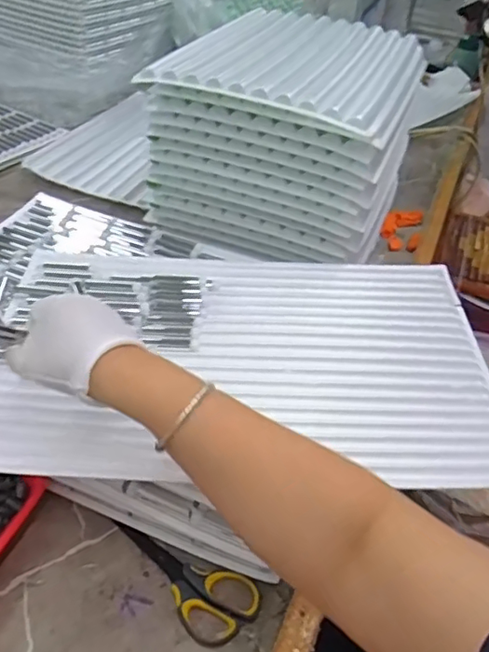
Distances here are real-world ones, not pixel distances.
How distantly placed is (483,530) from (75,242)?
71.0 cm

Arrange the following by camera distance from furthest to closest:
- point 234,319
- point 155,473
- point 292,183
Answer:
point 292,183 > point 234,319 > point 155,473

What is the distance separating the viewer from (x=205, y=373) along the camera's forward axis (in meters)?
0.542

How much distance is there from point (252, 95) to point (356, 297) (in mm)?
265

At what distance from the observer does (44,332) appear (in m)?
0.422

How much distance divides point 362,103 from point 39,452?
51.0cm

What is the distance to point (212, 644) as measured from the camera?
46.3 centimetres

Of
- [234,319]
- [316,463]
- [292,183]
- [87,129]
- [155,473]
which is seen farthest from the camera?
[87,129]

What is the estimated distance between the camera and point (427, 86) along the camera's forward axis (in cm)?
166.2

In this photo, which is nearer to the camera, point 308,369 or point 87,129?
point 308,369

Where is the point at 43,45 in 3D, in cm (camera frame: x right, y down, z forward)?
(-42.1, -58.8, 116.4)

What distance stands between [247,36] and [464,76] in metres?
1.045

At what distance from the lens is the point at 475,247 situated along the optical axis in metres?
1.391

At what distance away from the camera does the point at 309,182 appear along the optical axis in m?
0.707

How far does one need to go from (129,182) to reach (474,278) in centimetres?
81.0

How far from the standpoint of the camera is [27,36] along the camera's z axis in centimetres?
116.6

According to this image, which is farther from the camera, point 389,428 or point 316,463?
point 389,428

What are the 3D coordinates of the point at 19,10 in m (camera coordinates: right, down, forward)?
(-0.470, -0.658, 1.161)

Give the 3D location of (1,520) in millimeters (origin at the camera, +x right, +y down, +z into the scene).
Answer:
(-222, 177, 512)

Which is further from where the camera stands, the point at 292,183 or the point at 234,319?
the point at 292,183

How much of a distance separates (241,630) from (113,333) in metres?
0.273

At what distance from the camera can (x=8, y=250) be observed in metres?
0.695

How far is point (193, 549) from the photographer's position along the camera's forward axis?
515 millimetres
